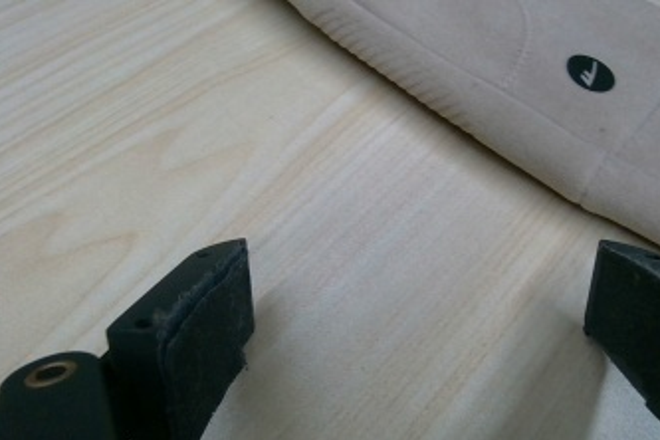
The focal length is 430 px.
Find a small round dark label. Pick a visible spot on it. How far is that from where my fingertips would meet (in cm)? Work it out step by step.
Where the fingertips would meet: at (419, 266), depth ≈ 11.4 cm
Small round dark label: at (591, 74), depth ≈ 12.6 cm
Ahead = object depth - fingertip depth = 12.6 - 11.4 = 1.2 cm
Right of the fingertips ≈ 5.2 cm
Down from the fingertips ≈ -5.6 cm
Total distance = √(ahead² + right² + down²) = √(1.2² + 5.2² + (-5.6)²) = 7.7 cm
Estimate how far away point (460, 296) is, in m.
0.11
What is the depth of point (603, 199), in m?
0.11
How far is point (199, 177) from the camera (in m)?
0.12
